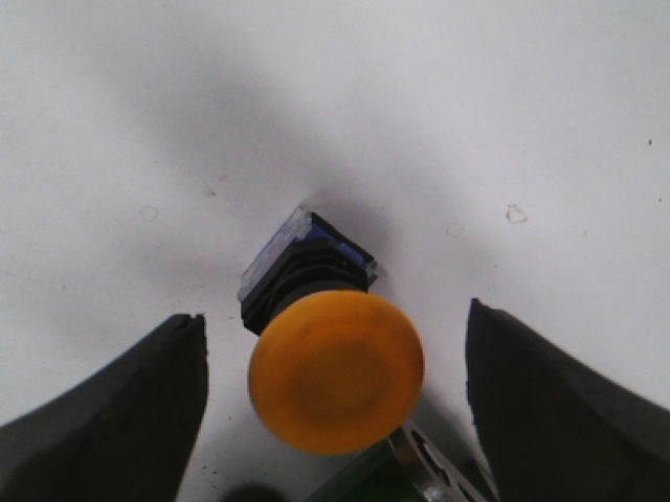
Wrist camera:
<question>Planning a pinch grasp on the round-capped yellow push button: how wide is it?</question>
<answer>3.7 cm</answer>
